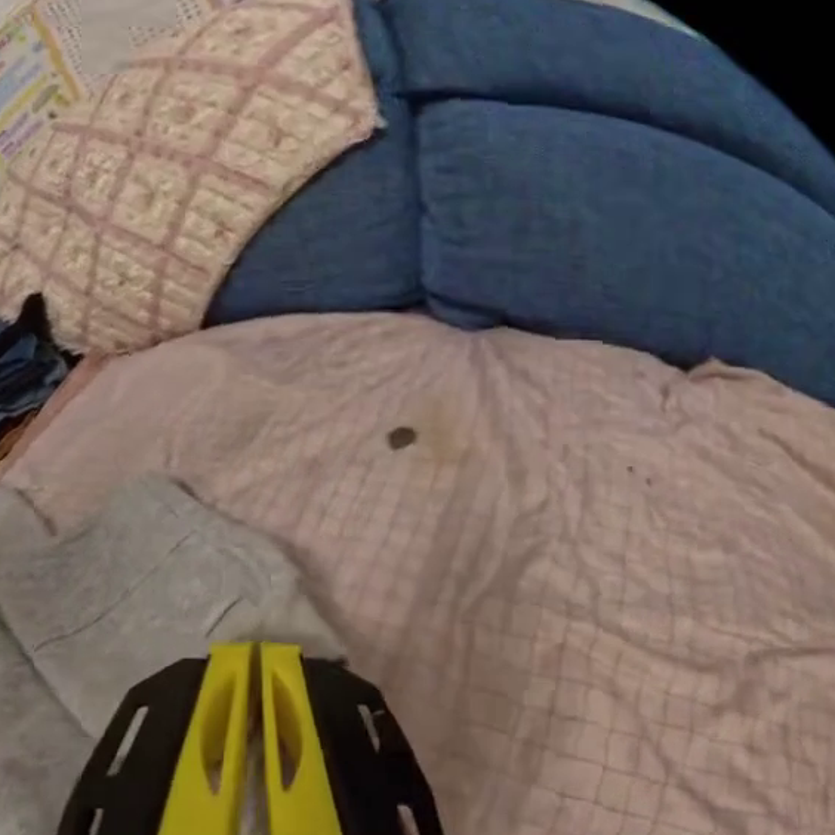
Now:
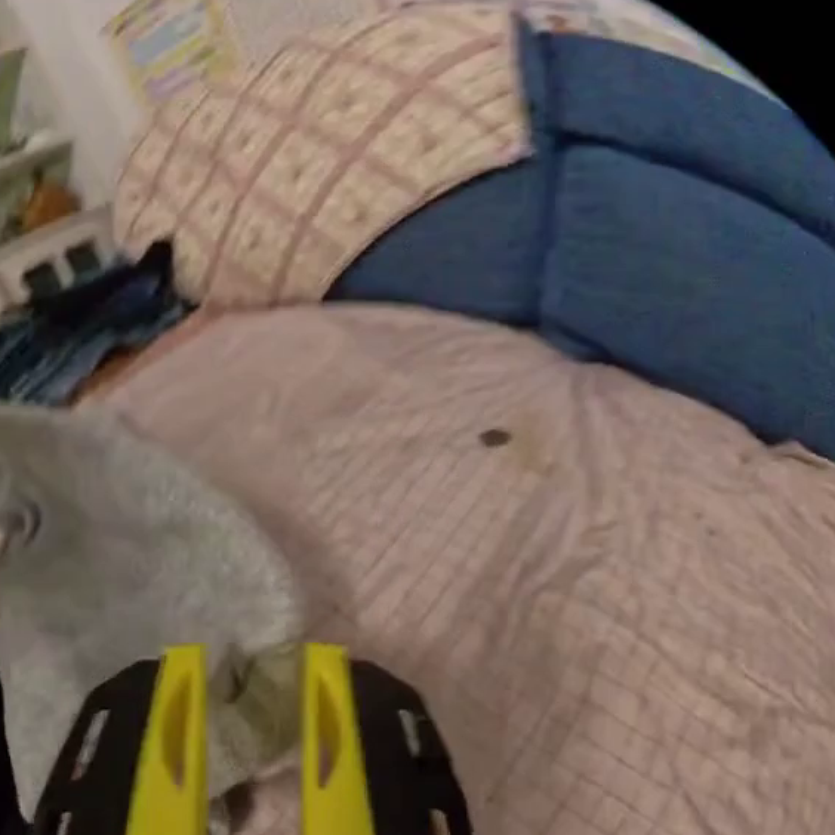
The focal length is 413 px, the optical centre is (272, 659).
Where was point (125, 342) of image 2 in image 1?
[14, 413]
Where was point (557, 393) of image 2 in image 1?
[457, 370]
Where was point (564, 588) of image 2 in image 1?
[506, 592]
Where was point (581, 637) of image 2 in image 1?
[535, 641]
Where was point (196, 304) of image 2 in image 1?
[78, 356]
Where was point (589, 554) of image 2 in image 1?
[526, 545]
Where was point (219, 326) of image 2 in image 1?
[104, 375]
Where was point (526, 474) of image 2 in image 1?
[442, 469]
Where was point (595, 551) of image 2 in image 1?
[532, 540]
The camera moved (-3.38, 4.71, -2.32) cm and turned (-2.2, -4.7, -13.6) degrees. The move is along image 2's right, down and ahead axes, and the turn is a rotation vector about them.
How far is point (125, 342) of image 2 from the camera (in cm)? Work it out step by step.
Match in image 1: (14, 413)
Lens distortion: too large to triangulate
Estimated depth ≈ 94.4 cm
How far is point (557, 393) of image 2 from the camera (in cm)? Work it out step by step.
Match in image 1: (457, 370)
Lens distortion: too large to triangulate
Estimated depth ≈ 46.3 cm
